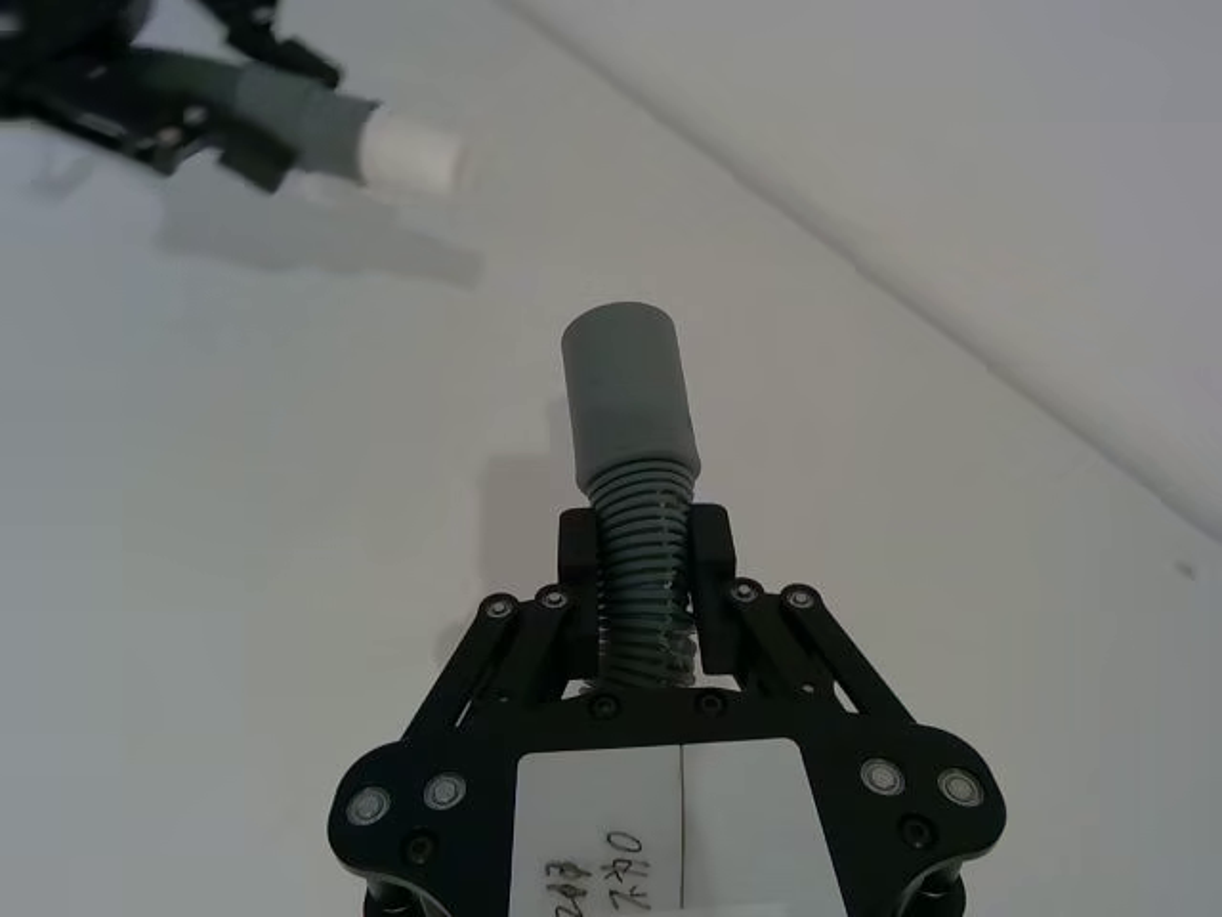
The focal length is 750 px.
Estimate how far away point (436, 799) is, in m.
0.10
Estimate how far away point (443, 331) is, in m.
0.30
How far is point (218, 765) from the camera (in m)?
0.20
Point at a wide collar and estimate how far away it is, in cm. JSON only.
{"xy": [631, 392], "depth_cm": 16.8}
